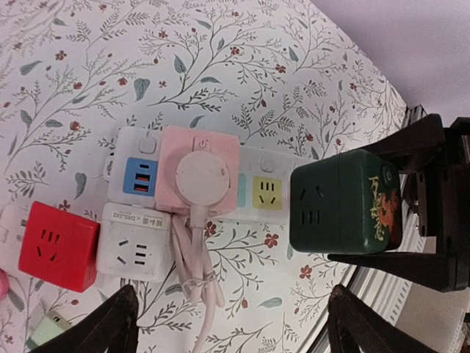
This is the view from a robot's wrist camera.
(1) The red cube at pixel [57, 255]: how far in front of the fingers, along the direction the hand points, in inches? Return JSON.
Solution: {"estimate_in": 1.9}
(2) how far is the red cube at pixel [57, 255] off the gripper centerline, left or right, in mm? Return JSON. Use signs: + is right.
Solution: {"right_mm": -133}
